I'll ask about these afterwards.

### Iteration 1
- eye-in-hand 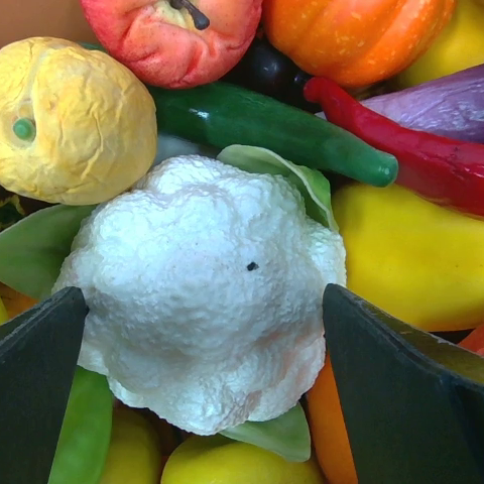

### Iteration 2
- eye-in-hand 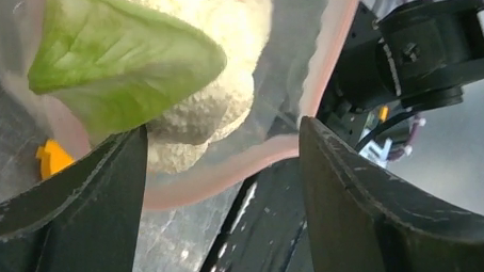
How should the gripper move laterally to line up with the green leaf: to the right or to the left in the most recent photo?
left
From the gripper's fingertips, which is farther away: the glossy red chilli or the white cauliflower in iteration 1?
the glossy red chilli
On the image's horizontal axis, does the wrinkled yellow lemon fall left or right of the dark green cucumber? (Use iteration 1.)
left
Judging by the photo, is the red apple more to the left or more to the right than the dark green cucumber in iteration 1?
left
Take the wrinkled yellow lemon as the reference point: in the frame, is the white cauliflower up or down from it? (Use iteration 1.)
down
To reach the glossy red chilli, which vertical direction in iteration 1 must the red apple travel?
down
